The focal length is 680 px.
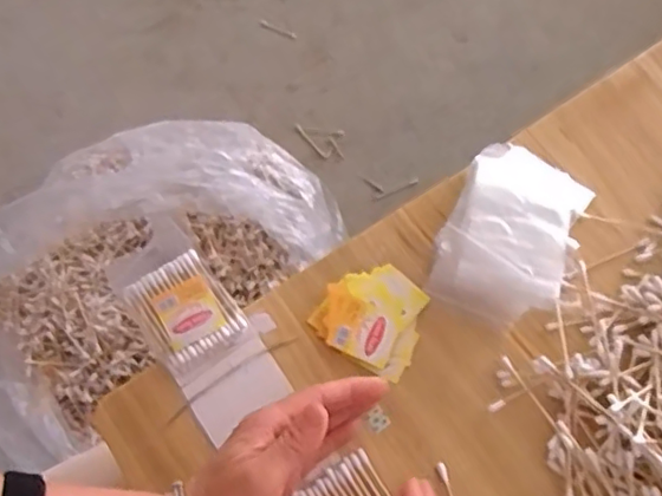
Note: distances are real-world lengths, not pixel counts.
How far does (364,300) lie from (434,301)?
0.048 metres

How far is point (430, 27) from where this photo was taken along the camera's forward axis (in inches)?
44.27

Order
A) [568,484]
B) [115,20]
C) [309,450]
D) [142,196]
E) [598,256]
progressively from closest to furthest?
[309,450], [568,484], [598,256], [142,196], [115,20]

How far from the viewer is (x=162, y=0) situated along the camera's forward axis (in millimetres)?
1190

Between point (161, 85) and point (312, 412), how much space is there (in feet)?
2.726

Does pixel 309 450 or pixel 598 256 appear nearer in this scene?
pixel 309 450

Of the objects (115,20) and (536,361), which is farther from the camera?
(115,20)

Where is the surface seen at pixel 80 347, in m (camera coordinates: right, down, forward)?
(-0.297, 0.119, 0.800)

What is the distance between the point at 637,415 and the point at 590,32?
2.975 feet

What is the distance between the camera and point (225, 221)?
33.79 inches

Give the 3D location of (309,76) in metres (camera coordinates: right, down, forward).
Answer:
(-0.035, -0.276, 1.091)

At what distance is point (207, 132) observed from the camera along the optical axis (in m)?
0.966

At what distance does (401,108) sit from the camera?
3.654ft

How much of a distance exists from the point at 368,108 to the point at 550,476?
2.536ft

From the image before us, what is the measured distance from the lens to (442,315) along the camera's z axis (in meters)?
0.461

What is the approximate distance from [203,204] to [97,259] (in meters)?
0.151

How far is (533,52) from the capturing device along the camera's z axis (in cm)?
114.2

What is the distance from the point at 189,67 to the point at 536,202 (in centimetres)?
77.6

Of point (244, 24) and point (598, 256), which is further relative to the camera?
point (244, 24)

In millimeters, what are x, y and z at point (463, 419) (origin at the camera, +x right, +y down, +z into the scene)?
(85, 110, 439)

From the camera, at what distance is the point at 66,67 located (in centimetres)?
106.6

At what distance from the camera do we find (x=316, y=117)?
1.088 meters

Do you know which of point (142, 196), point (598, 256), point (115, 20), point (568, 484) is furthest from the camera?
point (115, 20)
